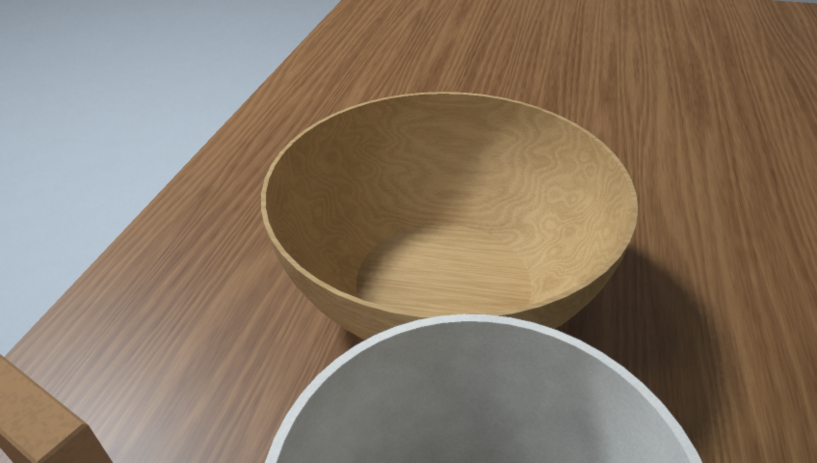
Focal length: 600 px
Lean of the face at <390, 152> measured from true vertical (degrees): 28°
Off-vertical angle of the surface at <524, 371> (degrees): 0°
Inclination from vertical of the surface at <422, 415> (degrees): 2°
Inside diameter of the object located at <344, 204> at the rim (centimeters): 14 centimetres
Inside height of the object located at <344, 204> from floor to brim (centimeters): 6 centimetres
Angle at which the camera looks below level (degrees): 41°
